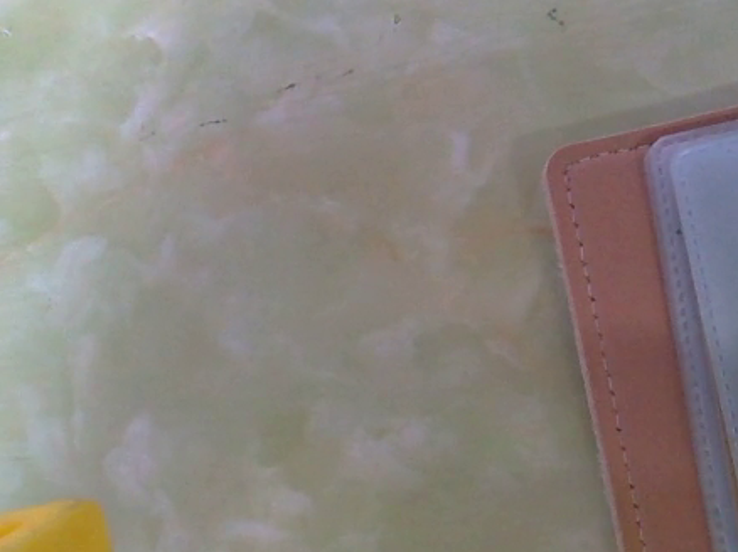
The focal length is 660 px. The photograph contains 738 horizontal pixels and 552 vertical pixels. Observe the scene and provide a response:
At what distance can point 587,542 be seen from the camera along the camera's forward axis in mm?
103

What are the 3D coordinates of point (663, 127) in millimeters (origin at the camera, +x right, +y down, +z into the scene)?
(49, -25, 107)

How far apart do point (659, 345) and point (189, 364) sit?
0.085m

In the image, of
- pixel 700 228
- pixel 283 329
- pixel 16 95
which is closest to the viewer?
pixel 700 228

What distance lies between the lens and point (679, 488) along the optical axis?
9.9cm

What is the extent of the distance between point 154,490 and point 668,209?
10.5 cm

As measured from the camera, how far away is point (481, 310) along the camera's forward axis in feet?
0.369

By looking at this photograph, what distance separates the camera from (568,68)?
113 millimetres

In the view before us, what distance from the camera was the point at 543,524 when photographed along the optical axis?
0.345 ft

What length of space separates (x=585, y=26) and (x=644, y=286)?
0.047 m

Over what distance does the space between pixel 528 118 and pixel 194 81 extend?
6.7cm

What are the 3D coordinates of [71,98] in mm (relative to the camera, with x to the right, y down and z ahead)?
(-62, -37, 144)

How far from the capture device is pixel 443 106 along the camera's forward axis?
11.9 cm

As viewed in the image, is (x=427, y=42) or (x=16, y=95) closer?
(x=427, y=42)

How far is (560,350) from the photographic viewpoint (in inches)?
4.24

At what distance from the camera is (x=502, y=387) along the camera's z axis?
0.360 ft

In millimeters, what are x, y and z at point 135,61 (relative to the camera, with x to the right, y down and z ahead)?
(-47, -44, 140)

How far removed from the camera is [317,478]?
118mm

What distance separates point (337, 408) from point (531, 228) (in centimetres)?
4.6

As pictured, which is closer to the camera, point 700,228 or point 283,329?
point 700,228

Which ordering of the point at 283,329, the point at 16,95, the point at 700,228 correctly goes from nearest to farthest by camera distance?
the point at 700,228 < the point at 283,329 < the point at 16,95

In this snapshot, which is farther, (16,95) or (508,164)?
(16,95)

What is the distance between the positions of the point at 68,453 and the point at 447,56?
0.346ft
